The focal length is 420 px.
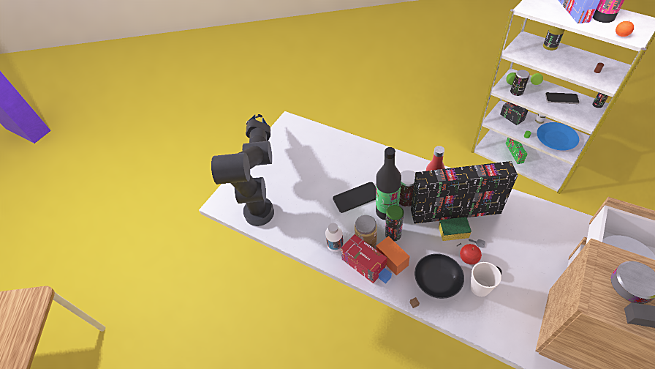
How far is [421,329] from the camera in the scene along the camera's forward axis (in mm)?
1973

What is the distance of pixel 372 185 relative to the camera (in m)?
1.48

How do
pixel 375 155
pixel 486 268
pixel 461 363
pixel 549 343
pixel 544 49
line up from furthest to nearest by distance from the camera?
1. pixel 544 49
2. pixel 461 363
3. pixel 375 155
4. pixel 486 268
5. pixel 549 343

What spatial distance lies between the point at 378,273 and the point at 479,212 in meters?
0.40

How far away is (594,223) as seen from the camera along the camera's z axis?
3.618 feet

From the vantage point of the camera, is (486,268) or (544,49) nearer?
(486,268)

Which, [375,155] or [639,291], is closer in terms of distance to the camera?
[639,291]

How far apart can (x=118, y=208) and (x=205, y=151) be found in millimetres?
642

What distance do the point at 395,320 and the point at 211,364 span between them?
0.89 m

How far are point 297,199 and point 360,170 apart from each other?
257mm

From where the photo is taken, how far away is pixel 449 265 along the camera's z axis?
1.25 meters

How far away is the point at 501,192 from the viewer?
4.184ft

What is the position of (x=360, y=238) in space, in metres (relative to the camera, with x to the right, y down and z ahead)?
(0.102, 0.165, 1.283)

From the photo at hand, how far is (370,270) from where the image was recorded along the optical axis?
120.8 cm

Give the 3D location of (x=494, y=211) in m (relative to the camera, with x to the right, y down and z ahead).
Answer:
(0.543, 0.089, 1.357)

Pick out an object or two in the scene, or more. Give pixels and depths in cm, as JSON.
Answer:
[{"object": "bottle", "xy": [334, 237], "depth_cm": 127.4}, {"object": "cup", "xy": [485, 278], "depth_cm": 122.2}, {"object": "phone", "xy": [355, 197], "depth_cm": 145.1}]

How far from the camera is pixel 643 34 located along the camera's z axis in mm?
1686

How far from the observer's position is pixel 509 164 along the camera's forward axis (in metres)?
1.24
